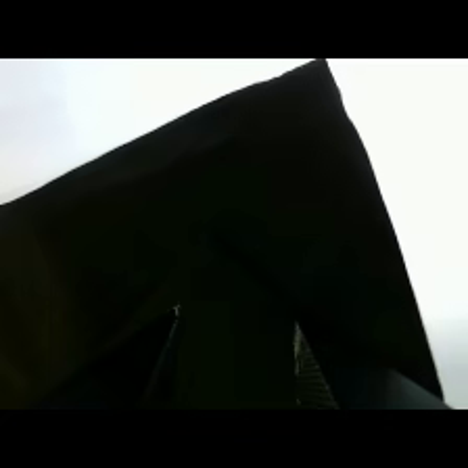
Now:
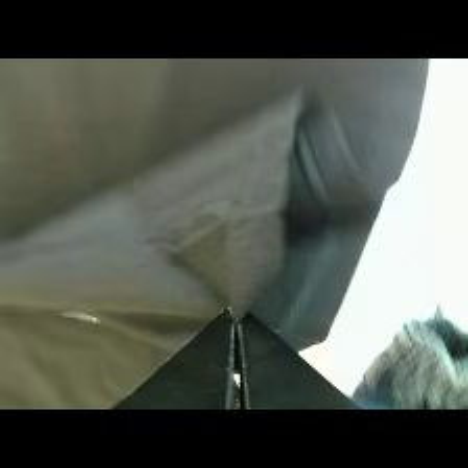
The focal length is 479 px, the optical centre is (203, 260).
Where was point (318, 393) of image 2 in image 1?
on the gripper
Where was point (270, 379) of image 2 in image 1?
on the gripper
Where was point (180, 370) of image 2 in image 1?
on the gripper
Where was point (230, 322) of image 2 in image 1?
on the gripper
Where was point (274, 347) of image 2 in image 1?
on the gripper
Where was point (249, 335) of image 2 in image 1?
on the gripper
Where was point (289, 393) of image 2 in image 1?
on the gripper
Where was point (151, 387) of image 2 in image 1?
on the gripper
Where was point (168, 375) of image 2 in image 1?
on the gripper
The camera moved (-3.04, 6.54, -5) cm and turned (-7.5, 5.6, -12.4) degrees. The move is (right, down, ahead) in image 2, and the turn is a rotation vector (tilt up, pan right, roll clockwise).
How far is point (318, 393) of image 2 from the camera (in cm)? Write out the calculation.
Same point in image 1: it moves with the camera, so can't triangulate
Depth by eye ≈ 10.8 cm
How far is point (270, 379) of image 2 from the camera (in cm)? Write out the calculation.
Same point in image 1: it moves with the camera, so can't triangulate
Depth by eye ≈ 11.6 cm
